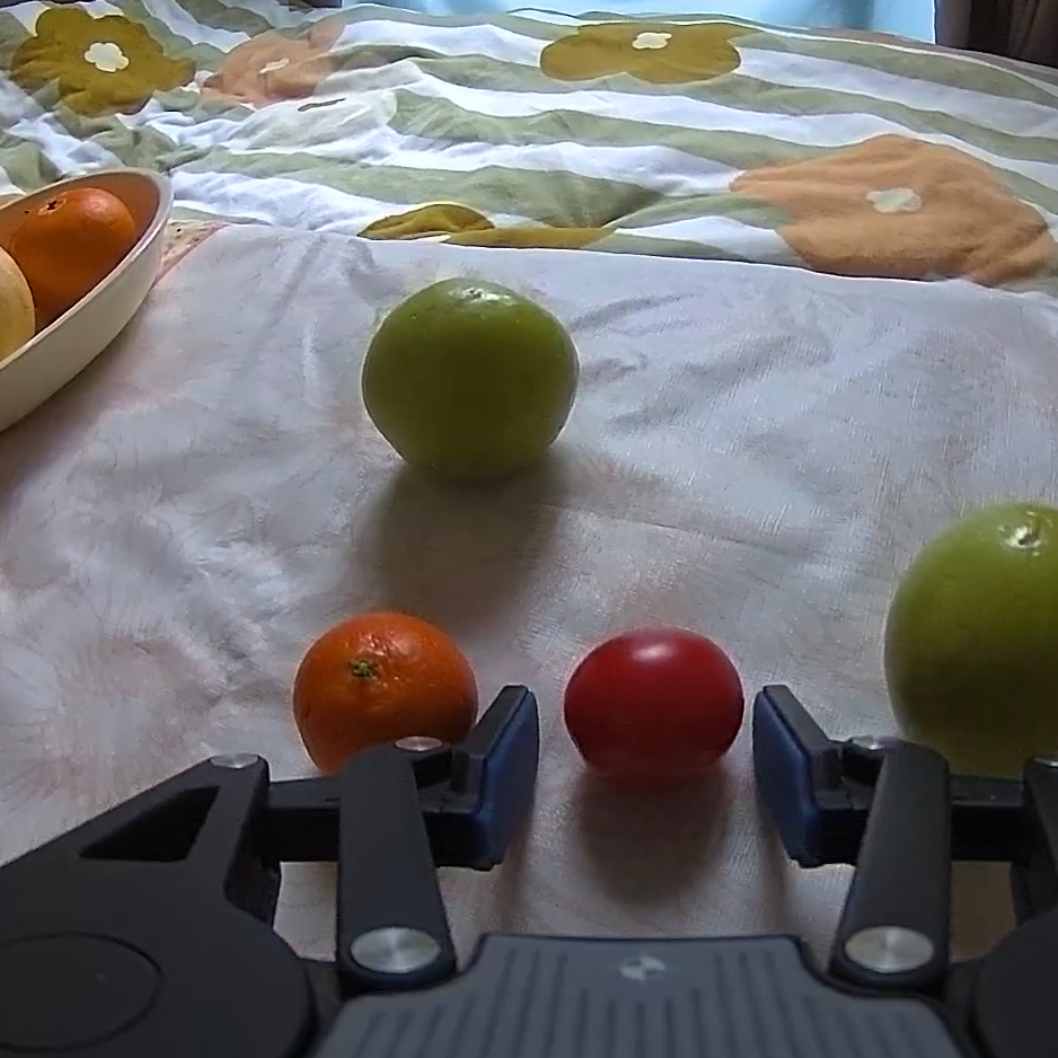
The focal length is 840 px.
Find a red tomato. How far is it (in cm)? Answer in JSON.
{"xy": [653, 704], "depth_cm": 13.1}
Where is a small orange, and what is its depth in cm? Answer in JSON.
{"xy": [385, 681], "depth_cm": 14.6}
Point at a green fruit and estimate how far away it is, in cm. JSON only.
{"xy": [1023, 632], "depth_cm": 12.9}
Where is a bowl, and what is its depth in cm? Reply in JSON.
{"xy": [98, 310], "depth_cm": 24.6}
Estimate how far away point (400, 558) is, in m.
0.20
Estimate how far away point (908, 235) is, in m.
0.64
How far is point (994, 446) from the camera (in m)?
0.22
